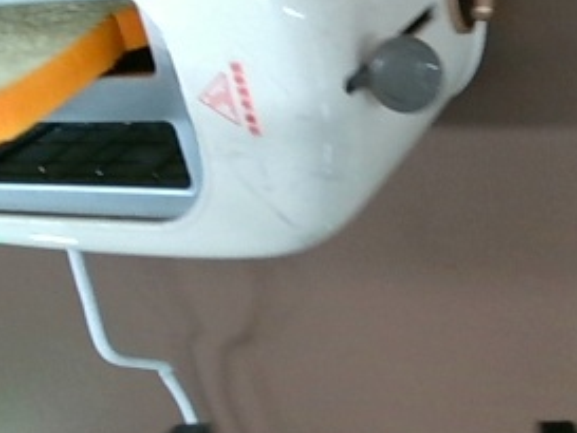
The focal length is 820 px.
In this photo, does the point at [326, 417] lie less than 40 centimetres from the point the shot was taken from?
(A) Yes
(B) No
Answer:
B
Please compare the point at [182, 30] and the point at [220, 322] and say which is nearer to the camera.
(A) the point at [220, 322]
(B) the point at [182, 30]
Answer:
B
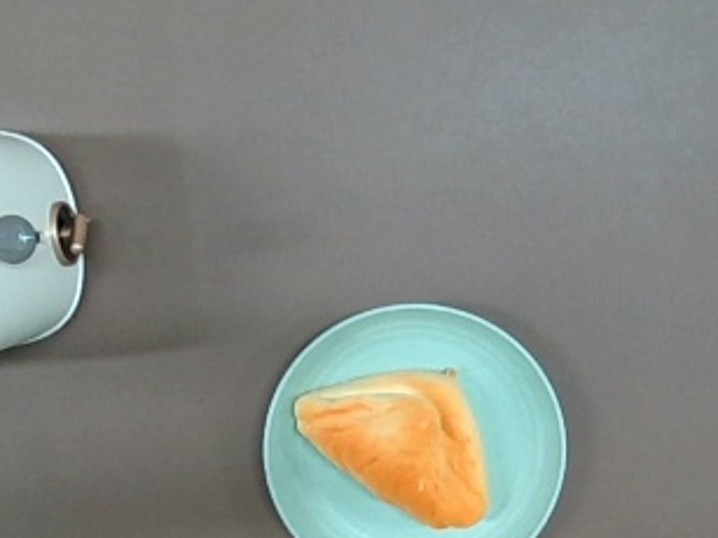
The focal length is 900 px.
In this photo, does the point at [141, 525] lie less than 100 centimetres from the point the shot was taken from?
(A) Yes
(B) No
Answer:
A
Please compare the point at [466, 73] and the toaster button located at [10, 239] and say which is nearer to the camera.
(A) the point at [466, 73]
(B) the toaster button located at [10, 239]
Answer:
B
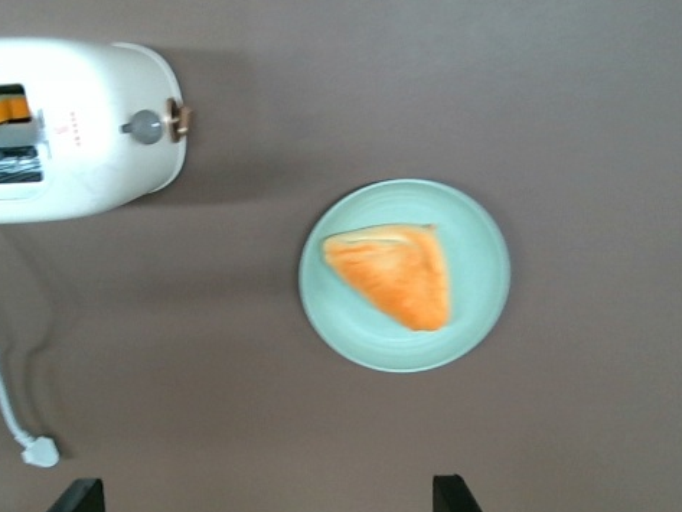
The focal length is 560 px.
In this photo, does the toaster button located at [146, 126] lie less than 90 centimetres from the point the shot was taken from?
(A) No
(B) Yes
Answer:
B
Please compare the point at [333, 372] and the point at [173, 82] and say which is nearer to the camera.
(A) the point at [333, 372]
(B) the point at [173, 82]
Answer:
B
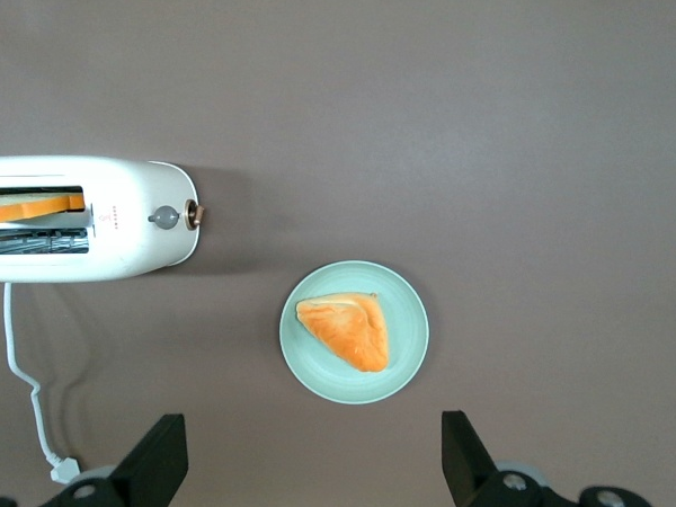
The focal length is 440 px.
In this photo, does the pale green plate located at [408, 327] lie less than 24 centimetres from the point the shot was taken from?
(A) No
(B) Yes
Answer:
A
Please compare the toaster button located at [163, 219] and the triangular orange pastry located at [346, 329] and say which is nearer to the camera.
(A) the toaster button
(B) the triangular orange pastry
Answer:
A
